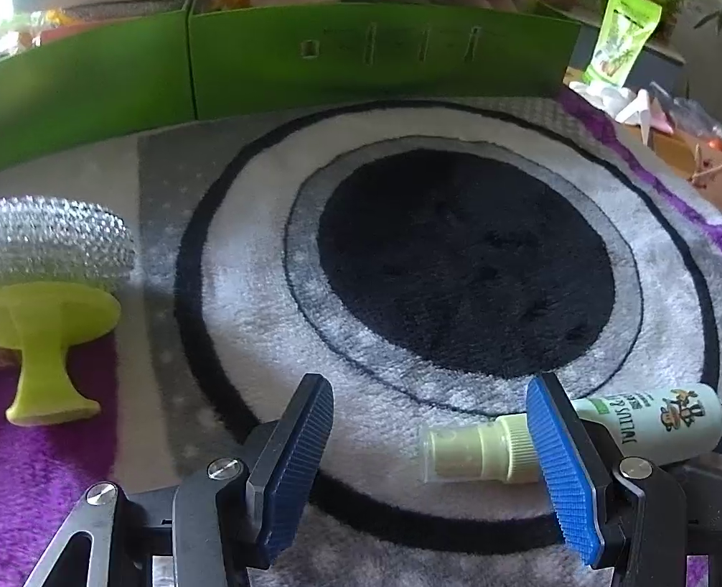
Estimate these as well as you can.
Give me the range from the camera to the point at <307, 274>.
170 mm
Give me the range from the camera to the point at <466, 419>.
136 mm
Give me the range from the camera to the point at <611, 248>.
190 mm
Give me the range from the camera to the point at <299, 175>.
210 mm
